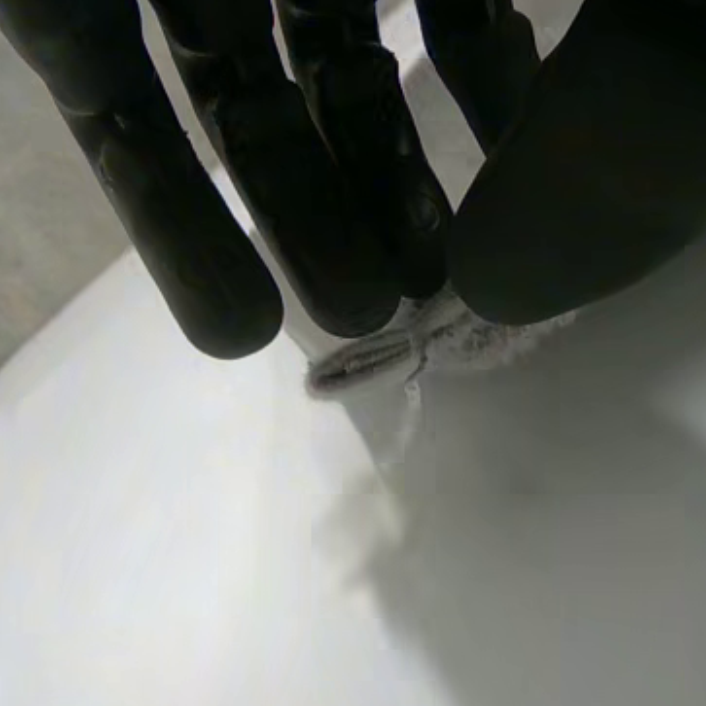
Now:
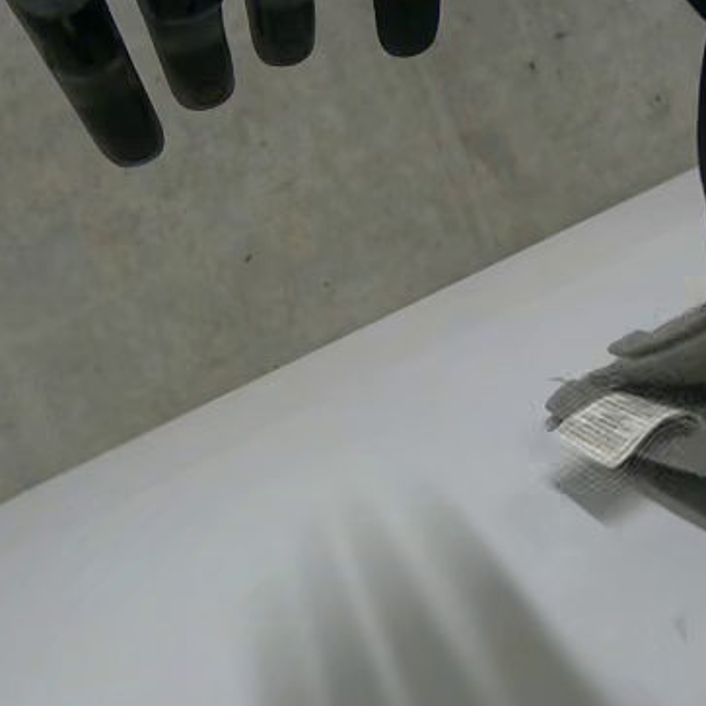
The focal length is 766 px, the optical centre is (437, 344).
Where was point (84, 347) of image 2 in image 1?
[57, 172]
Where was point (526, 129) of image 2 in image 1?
out of view
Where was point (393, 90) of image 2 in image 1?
out of view
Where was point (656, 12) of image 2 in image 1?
out of view
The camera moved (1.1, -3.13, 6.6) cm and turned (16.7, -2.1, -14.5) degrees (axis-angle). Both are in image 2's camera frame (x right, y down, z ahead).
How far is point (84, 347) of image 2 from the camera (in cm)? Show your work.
Same point in image 1: (57, 172)
Lens distortion: small
With the camera's turn undone = (57, 172) rotated by (-16.7, 2.1, 14.5) degrees = (129, 316)
Disparity in x = 129 - 84 = 45 px
Pixels from centre = 129 - 437 = -308 px
Depth = (focal length · move right - pixels from centre · move ahead) / disparity = (766 · 1.1 - (-308) · 6.6) / 45 = (842.6 - (-2032.8)) / 45 = 2875.4 / 45 = 63.9 cm
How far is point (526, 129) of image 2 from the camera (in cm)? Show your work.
Same point in image 1: out of view, so can't triangulate
Estimated depth ≈ 71.1 cm
